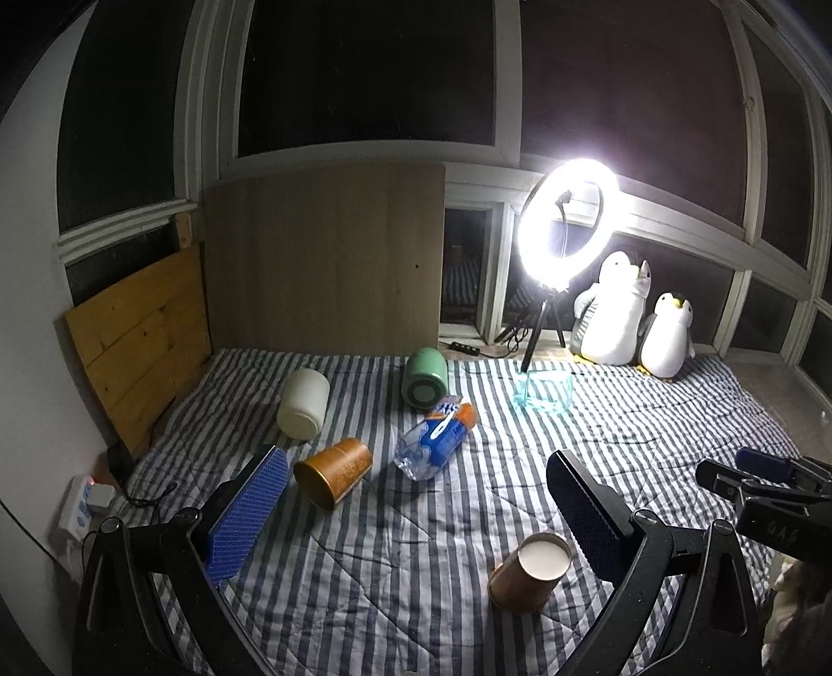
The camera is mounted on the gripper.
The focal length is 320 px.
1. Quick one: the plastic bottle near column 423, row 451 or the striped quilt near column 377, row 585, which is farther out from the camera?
The plastic bottle lies farther out.
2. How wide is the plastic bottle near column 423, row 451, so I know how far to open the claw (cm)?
Around 5.8 cm across.
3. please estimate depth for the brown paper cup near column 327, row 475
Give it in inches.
I'd say 13.2 in.
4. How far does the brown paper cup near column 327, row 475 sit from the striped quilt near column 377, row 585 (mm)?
Approximately 138 mm.
